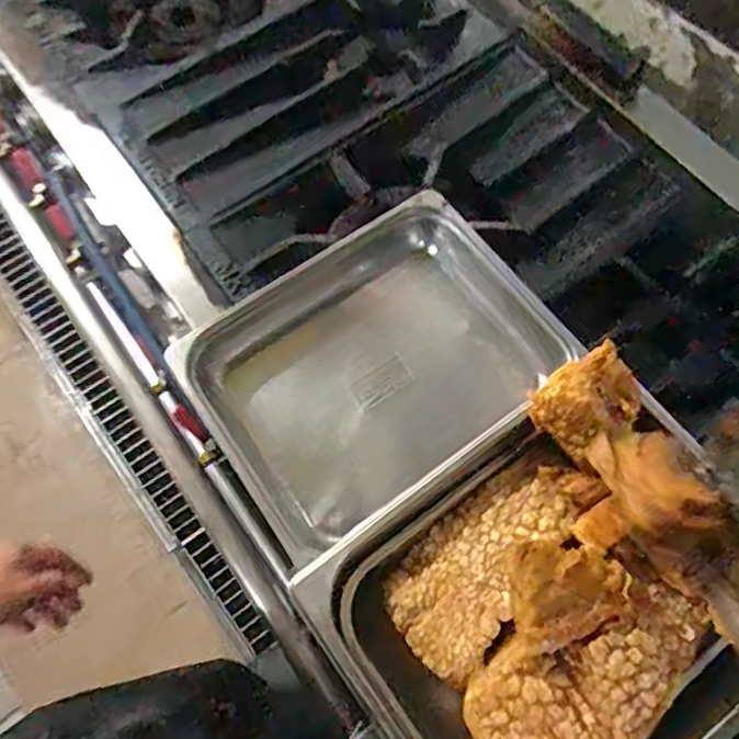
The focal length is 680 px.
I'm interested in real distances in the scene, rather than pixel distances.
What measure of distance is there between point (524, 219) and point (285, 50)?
40.4 centimetres

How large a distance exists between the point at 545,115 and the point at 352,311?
36.7 centimetres

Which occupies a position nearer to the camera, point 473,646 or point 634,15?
point 473,646

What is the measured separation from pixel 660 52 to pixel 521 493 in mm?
798

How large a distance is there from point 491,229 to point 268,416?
32.6 cm

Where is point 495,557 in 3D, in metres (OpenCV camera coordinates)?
(0.096, 0.143, 0.519)

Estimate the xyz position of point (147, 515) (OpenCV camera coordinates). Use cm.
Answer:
(-48.3, 31.8, 148.1)

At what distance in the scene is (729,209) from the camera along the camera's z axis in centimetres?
74.0

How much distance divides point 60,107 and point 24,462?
1.02 m

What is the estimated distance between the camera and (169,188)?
0.79 m

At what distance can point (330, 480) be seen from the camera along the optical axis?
2.095 ft

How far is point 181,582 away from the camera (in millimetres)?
1375

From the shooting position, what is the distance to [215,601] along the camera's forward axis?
4.481 ft

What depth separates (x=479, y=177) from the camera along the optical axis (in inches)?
31.73

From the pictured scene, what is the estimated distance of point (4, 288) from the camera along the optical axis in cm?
167.6

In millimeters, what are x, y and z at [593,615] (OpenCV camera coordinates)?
(156, 171, 474)

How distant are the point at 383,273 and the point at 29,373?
124.9 centimetres

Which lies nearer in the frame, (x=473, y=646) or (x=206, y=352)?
(x=473, y=646)

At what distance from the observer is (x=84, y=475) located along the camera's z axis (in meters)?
1.60

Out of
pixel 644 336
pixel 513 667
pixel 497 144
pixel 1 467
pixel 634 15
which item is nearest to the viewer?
pixel 513 667

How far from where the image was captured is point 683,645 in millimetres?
495

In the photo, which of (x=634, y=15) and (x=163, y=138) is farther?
(x=634, y=15)

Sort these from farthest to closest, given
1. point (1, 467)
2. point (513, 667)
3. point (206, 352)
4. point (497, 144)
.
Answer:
point (1, 467) → point (497, 144) → point (206, 352) → point (513, 667)
